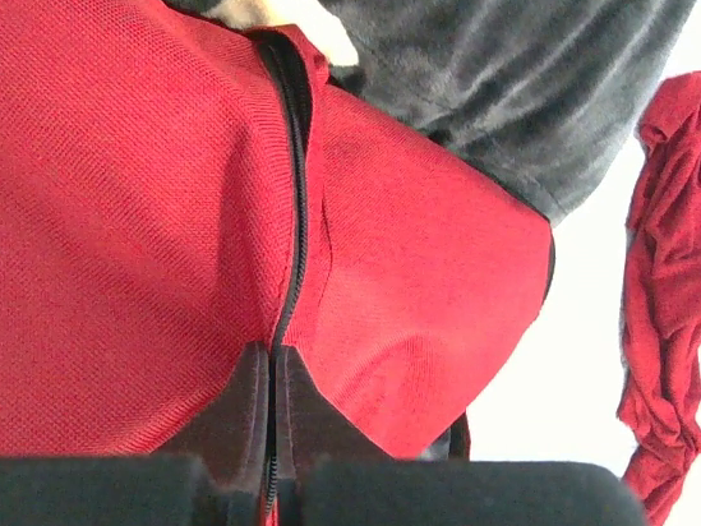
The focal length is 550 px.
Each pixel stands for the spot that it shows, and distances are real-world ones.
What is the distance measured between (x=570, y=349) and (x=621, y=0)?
36.5 centimetres

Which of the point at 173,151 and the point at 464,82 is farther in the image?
the point at 464,82

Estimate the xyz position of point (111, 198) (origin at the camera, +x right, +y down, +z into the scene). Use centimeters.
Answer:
(-7.3, -2.0, 16.1)

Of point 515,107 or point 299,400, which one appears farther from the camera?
point 515,107

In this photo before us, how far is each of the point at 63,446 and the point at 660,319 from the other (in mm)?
578

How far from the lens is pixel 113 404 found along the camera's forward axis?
155 millimetres

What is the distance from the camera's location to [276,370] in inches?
4.69

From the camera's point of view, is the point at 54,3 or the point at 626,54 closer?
the point at 54,3

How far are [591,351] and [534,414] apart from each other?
3.69 inches

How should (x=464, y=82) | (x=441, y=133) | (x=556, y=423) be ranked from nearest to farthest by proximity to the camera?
(x=464, y=82) → (x=441, y=133) → (x=556, y=423)

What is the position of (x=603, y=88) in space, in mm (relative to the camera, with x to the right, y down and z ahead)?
(117, -81, 275)

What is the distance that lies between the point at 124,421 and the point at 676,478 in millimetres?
676

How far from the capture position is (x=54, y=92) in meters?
0.15

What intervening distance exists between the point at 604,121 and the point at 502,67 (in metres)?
0.07

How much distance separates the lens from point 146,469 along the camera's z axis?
3.2 centimetres

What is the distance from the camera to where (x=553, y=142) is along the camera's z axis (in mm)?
297

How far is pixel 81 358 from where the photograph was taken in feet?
0.51

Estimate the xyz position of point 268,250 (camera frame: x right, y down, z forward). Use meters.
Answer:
(-0.025, -0.004, 0.166)

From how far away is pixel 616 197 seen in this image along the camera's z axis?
55.2cm

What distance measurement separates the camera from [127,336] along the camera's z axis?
0.16m

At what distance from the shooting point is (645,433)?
2.016 feet

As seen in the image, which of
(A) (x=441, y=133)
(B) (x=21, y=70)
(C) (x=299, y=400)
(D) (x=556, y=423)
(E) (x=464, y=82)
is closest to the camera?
(C) (x=299, y=400)

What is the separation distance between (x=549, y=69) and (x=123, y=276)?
0.680 ft
